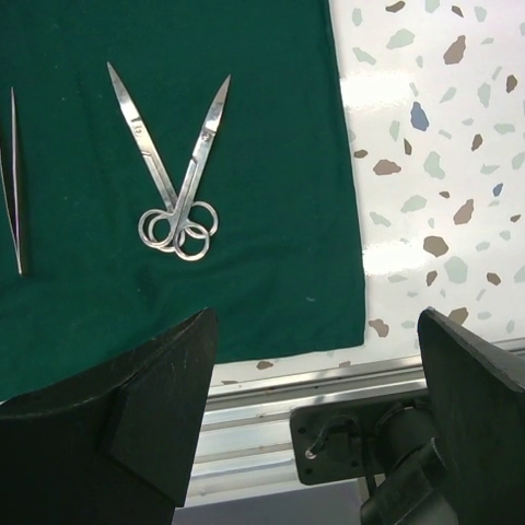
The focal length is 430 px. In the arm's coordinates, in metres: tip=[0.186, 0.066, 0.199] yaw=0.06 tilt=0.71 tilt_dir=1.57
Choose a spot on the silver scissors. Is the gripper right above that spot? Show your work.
Silver scissors: pixel (177, 205)
Where the gripper would land: (308, 252)
Gap right in the image ≈ -0.098 m
Gap up in the image ≈ 0.037 m
Image right, in the arm's axes = (cos(yaw), sin(yaw)) = (cos(0.06), sin(0.06)) = (0.998, 0.060)
Image up, in the arm's axes = (-sin(yaw), cos(yaw)) = (-0.060, 0.998)
Move = gap right × image right + gap up × image up = -0.098 × (0.998, 0.060) + 0.037 × (-0.060, 0.998) = (-0.100, 0.031) m
New position = tip + move = (0.186, 0.066) + (-0.100, 0.031) = (0.086, 0.097) m
Length of the move = √((-0.100)² + 0.031²) = 0.105 m
Lined up (within 0.02 m)? 0.105 ≥ 0.02, so no
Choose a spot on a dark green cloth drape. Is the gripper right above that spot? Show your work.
Dark green cloth drape: pixel (280, 276)
Where the gripper would land: (308, 252)
Gap right in the image ≈ -0.022 m
Gap up in the image ≈ -0.019 m
Image right, in the arm's axes = (cos(yaw), sin(yaw)) = (cos(0.06), sin(0.06)) = (0.998, 0.060)
Image up, in the arm's axes = (-sin(yaw), cos(yaw)) = (-0.060, 0.998)
Move = gap right × image right + gap up × image up = -0.022 × (0.998, 0.060) + (-0.019) × (-0.060, 0.998) = (-0.021, -0.020) m
New position = tip + move = (0.186, 0.066) + (-0.021, -0.020) = (0.165, 0.046) m
Length of the move = √((-0.021)² + (-0.020)²) = 0.029 m
Lined up (within 0.02 m)? 0.029 ≥ 0.02, so no
